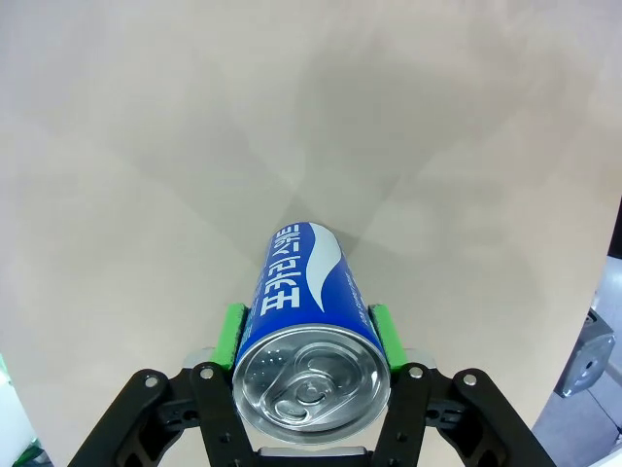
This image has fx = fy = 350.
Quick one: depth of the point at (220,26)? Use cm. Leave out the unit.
18.4

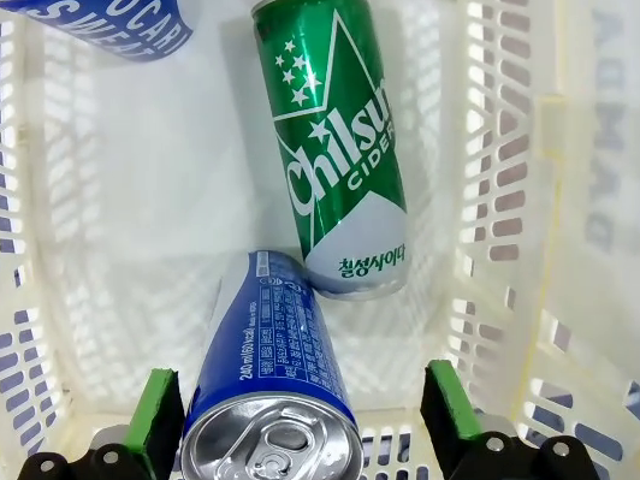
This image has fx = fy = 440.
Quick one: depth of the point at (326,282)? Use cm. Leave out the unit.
18.7

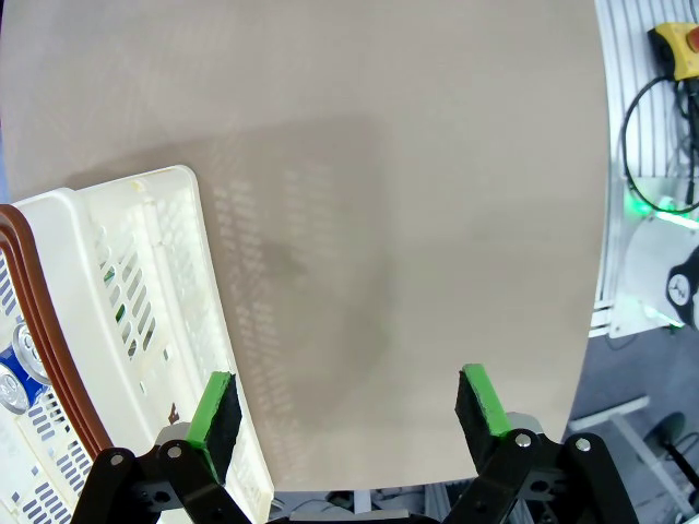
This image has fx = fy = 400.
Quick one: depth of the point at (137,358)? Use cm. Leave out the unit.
19.6

